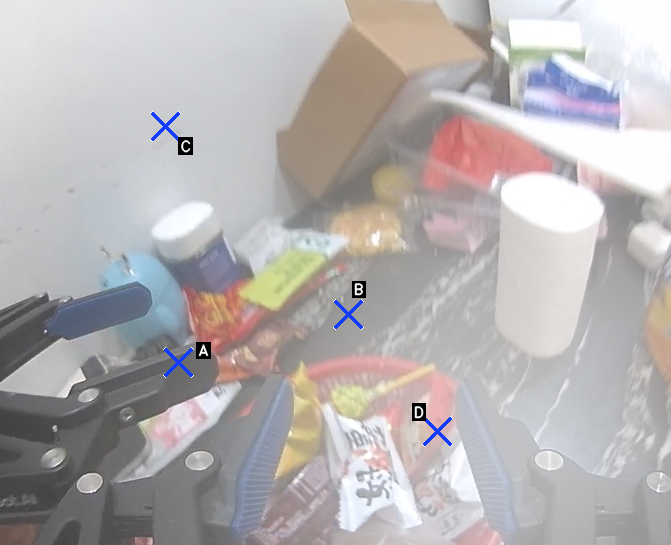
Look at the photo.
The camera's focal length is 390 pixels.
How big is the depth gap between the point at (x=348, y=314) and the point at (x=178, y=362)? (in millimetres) 264
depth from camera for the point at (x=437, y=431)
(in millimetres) 202
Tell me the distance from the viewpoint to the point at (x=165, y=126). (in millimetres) 392
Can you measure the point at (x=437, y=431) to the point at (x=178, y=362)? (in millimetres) 150
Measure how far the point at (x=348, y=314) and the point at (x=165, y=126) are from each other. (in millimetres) 293
